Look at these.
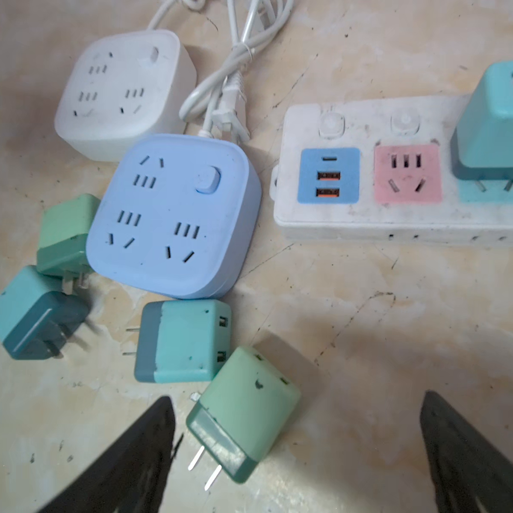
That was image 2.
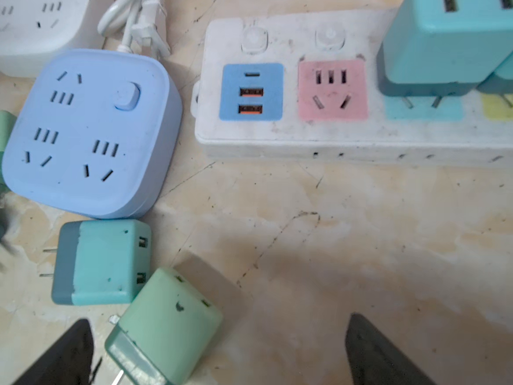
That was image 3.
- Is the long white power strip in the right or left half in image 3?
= right
